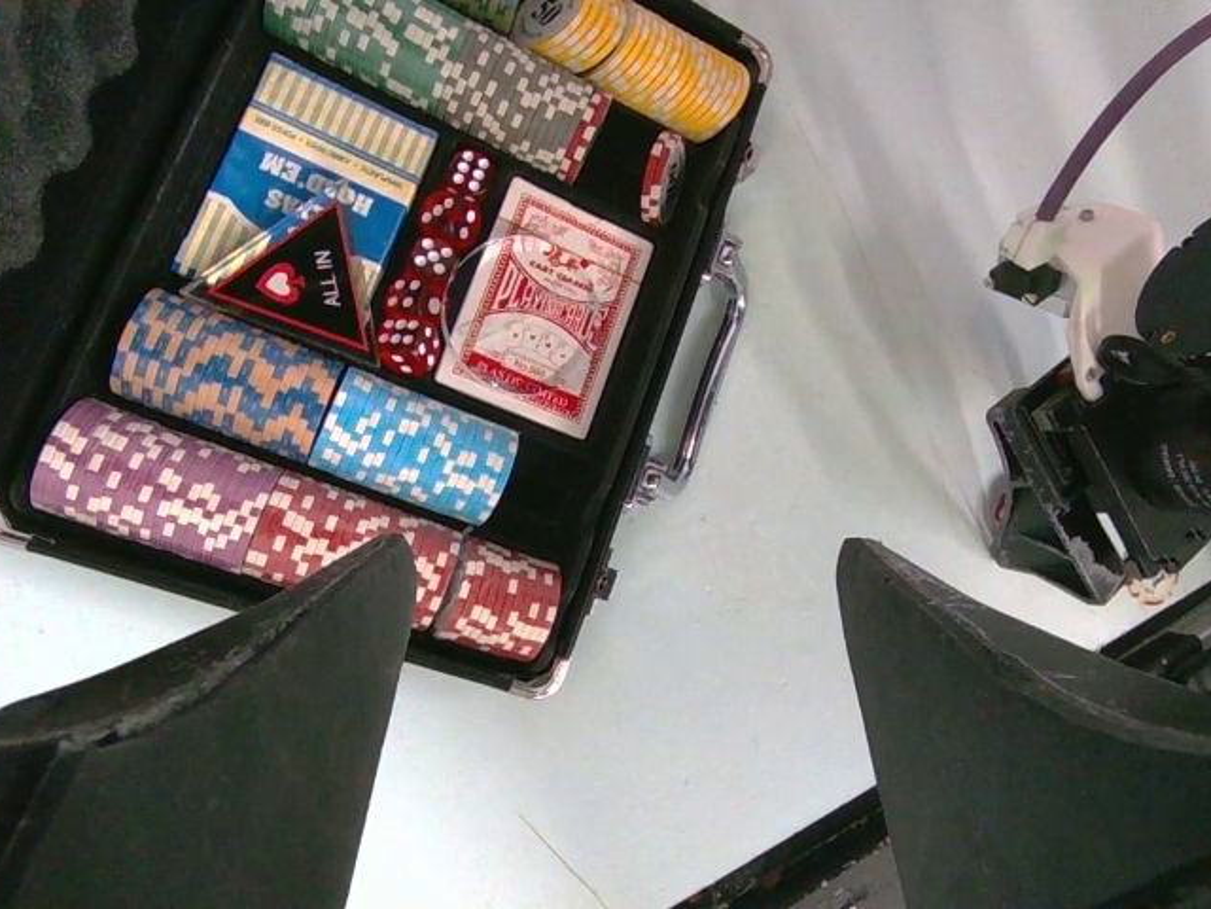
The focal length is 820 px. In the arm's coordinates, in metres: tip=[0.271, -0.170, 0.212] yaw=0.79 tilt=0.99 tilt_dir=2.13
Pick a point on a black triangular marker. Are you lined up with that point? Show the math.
Black triangular marker: pixel (298, 285)
Where the gripper would land, going straight down: (476, 532)
Error right in the picture ≈ -0.065 m
Error up in the picture ≈ 0.090 m
Picture right, in the arm's axes = (cos(yaw), sin(yaw)) = (cos(0.79), sin(0.79)) = (0.704, 0.710)
Picture up, in the arm's axes = (-sin(yaw), cos(yaw)) = (-0.710, 0.704)
Move = error right × picture right + error up × picture up = -0.065 × (0.704, 0.710) + 0.090 × (-0.710, 0.704) = (-0.110, 0.017) m
Target = tip + move = (0.271, -0.170) + (-0.110, 0.017) = (0.161, -0.153) m
Length of the move = √((-0.110)² + 0.017²) = 0.111 m
Lined up (within 0.02 m)? 0.111 ≥ 0.02, so no
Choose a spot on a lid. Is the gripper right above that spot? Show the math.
Lid: pixel (74, 131)
Where the gripper would land, going straight down: (476, 532)
Error right in the picture ≈ -0.132 m
Error up in the picture ≈ 0.129 m
Picture right, in the arm's axes = (cos(yaw), sin(yaw)) = (cos(0.79), sin(0.79)) = (0.704, 0.710)
Picture up, in the arm's axes = (-sin(yaw), cos(yaw)) = (-0.710, 0.704)
Move = error right × picture right + error up × picture up = -0.132 × (0.704, 0.710) + 0.129 × (-0.710, 0.704) = (-0.185, -0.003) m
Target = tip + move = (0.271, -0.170) + (-0.185, -0.003) = (0.086, -0.173) m
Length of the move = √((-0.185)² + (-0.003)²) = 0.185 m
Lined up (within 0.02 m)? 0.185 ≥ 0.02, so no
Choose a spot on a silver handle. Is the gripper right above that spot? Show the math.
Silver handle: pixel (727, 273)
Where the gripper would land, going straight down: (476, 532)
Error right in the picture ≈ 0.110 m
Error up in the picture ≈ 0.112 m
Picture right, in the arm's axes = (cos(yaw), sin(yaw)) = (cos(0.79), sin(0.79)) = (0.704, 0.710)
Picture up, in the arm's axes = (-sin(yaw), cos(yaw)) = (-0.710, 0.704)
Move = error right × picture right + error up × picture up = 0.110 × (0.704, 0.710) + 0.112 × (-0.710, 0.704) = (-0.002, 0.157) m
Target = tip + move = (0.271, -0.170) + (-0.002, 0.157) = (0.269, -0.013) m
Length of the move = √((-0.002)² + 0.157²) = 0.157 m
Lined up (within 0.02 m)? 0.157 ≥ 0.02, so no
